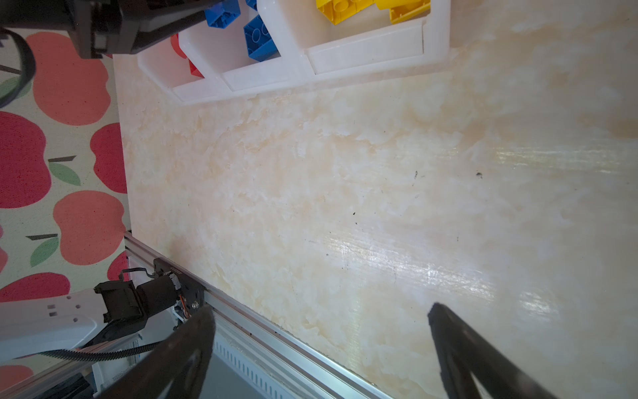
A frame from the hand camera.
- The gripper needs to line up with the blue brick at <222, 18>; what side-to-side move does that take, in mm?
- left: 81 mm
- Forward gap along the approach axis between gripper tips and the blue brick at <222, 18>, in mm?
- 168 mm
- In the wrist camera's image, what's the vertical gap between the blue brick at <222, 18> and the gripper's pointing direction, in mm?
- up: 124 mm
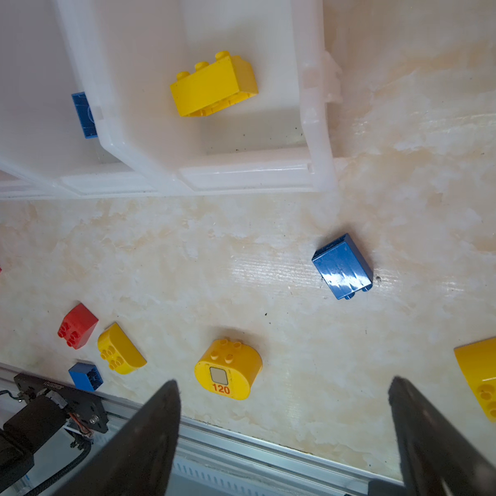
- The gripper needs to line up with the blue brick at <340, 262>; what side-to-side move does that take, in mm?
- right: 45 mm
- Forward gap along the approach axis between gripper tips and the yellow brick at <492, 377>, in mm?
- 73 mm
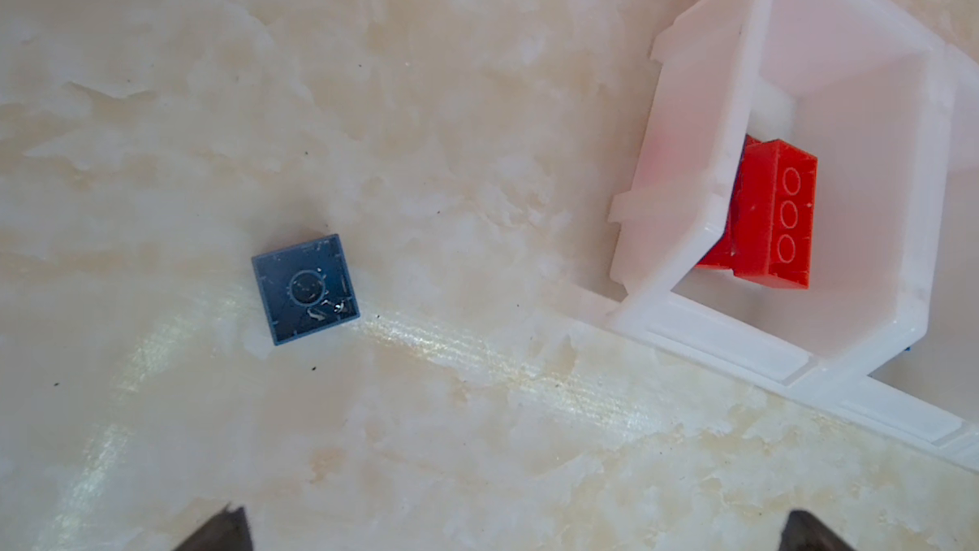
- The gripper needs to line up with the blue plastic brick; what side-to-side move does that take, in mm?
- left: 77 mm
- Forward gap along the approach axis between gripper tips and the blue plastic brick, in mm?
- 118 mm
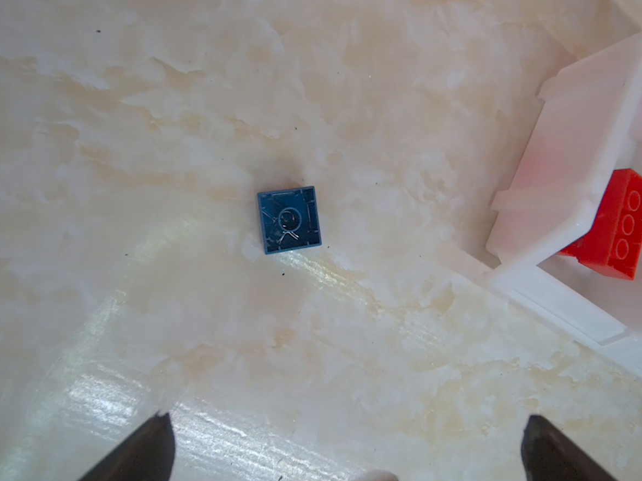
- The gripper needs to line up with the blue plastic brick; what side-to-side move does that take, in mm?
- left: 31 mm
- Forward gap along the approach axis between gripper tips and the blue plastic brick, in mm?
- 125 mm
